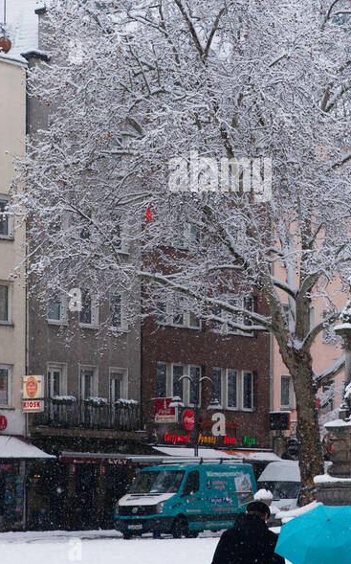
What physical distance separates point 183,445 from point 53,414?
771 cm

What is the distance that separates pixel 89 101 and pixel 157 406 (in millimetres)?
23290

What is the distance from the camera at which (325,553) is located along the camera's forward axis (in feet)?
43.7

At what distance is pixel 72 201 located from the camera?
4625 centimetres

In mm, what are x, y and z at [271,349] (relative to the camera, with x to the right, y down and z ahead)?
(3809, 2702, 76306)

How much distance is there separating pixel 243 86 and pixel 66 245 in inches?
244

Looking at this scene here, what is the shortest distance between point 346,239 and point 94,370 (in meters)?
22.7

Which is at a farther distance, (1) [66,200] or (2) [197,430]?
(2) [197,430]

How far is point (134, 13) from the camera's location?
1807 inches

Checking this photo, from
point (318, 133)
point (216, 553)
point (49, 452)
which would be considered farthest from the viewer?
point (49, 452)

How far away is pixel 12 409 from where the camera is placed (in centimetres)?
6152

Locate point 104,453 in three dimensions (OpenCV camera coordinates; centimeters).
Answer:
(-238, 576, 6473)

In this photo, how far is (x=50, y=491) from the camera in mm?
62200

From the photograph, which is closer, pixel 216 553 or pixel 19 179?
pixel 216 553

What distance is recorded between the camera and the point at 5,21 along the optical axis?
66.6m

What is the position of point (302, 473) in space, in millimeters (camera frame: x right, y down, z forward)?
(2920, 4387, 44043)

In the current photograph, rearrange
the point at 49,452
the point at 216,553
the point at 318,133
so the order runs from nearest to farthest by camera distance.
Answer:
1. the point at 216,553
2. the point at 318,133
3. the point at 49,452

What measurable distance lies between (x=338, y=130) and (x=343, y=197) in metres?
1.71

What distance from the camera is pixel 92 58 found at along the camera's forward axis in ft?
147

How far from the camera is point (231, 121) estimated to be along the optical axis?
43.0 m

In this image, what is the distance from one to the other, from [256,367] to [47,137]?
24.5 metres

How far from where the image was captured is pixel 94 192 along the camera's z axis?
4633 centimetres

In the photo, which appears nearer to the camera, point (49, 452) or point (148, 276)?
point (148, 276)
